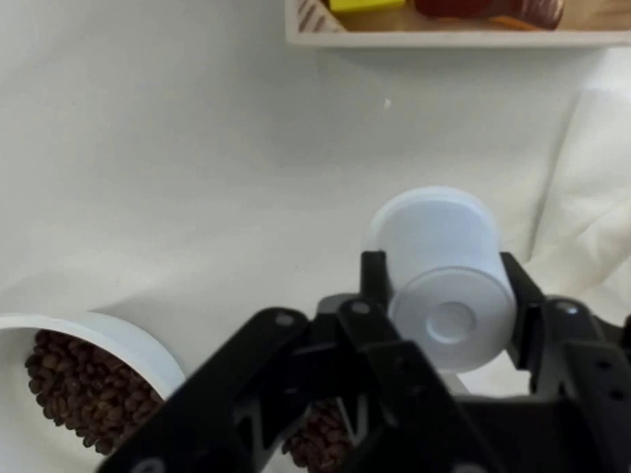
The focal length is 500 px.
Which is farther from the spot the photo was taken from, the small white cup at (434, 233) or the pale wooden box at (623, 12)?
pale wooden box
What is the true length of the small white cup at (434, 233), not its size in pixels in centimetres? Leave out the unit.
6.2
